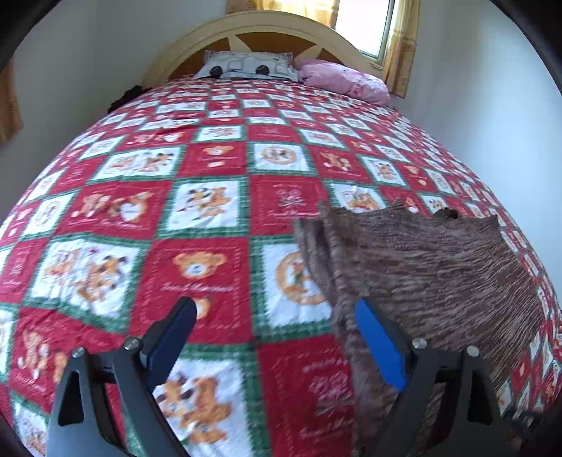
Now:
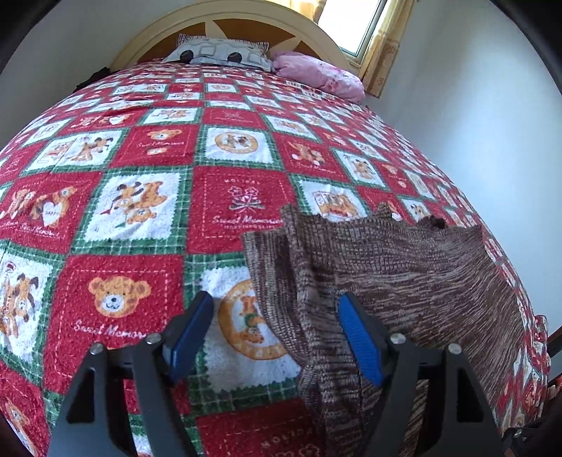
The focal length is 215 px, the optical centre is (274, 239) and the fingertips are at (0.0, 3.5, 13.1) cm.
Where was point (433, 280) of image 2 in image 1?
[440, 257]
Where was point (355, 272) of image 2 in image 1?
[373, 247]
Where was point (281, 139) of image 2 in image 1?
[314, 150]
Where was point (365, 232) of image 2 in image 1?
[381, 219]
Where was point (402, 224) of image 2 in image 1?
[417, 214]
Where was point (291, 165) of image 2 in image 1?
[324, 172]
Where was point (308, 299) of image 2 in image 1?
[338, 262]
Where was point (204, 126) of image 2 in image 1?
[250, 142]
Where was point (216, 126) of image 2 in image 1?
[260, 142]
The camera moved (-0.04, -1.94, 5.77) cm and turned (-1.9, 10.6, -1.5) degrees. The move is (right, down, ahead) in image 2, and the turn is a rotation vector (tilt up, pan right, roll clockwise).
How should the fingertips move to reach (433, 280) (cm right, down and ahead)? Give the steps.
Match in image 1: (440, 257)
Lens distortion: too large to triangulate
Depth: about 15.8 cm
Right of the camera: about 14.8 cm
Down from the camera: about 3.8 cm
Offset = (right, down, depth) - fingertips = (14.8, 3.8, 15.8) - (0.0, 3.5, 13.1) = (14.8, 0.3, 2.7) cm
Is that point where the fingertips would close? no
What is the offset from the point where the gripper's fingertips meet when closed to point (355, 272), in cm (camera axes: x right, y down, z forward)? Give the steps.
Match in image 1: (373, 247)
Lens distortion: small
Corrected for the turn = (373, 247) rotated by (1.9, -10.6, 1.5) degrees = (328, 241)
Shift in y = 241 - 272 = -31 px
Pixels from centre = 241 - 239 = 2 px
Depth = (focal length * move down - pixels from centre * move ahead) / shift = (215 * (-1.94) - 2 * 5.77) / (-31) = (-417.1 - 11.54) / (-31) = -428.64 / (-31) = 13.8 cm
Right of the camera: about 5.5 cm
Down from the camera: about 2.2 cm
Offset = (right, down, depth) - fingertips = (5.5, 2.2, 13.8) - (0.0, 3.5, 13.1) = (5.5, -1.3, 0.7) cm
Is that point where the fingertips would close? no
